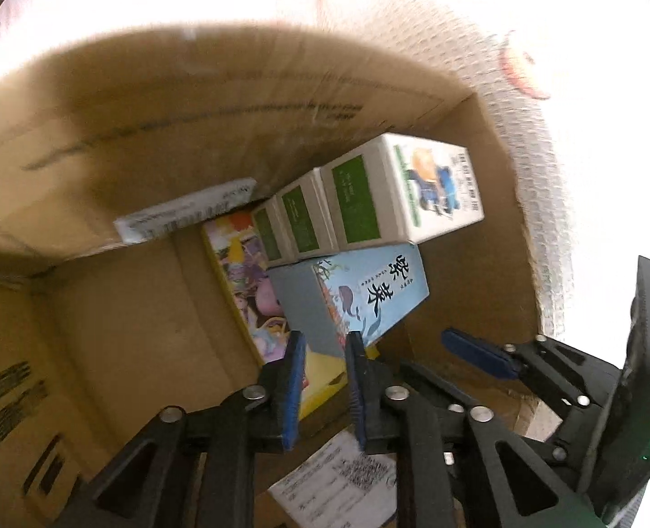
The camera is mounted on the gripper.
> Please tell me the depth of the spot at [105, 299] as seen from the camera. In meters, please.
The camera is 0.157m from the spot at [105, 299].
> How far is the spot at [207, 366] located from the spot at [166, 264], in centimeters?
Approximately 8.6cm.
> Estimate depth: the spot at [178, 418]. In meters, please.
About 0.061m from the camera.
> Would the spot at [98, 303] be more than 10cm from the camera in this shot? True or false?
True
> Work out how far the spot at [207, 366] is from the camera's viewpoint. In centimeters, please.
I'd say 19.6cm.
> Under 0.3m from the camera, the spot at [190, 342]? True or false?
True
